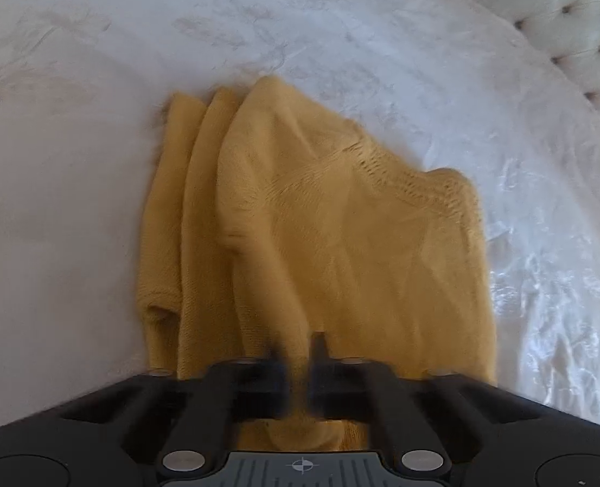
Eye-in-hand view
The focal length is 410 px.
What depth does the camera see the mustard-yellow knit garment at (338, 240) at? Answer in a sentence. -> Measured from the camera, the mustard-yellow knit garment at (338, 240) is 193 millimetres away.
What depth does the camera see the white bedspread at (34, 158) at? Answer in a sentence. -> Measured from the camera, the white bedspread at (34, 158) is 152 millimetres away.
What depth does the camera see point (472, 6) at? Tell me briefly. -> Measured from the camera, point (472, 6) is 813 millimetres away.
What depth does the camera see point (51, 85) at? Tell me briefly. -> Measured from the camera, point (51, 85) is 174 millimetres away.
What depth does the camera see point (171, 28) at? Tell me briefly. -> Measured from the camera, point (171, 28) is 250 millimetres away.
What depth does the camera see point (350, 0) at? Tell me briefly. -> Measured from the camera, point (350, 0) is 505 millimetres away.
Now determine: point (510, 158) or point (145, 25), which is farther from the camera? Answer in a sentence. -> Ranking point (510, 158) and point (145, 25) by depth, the farther comes out as point (510, 158).
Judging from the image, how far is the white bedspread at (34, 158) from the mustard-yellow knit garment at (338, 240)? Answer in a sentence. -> The distance from the white bedspread at (34, 158) to the mustard-yellow knit garment at (338, 240) is 150 millimetres.
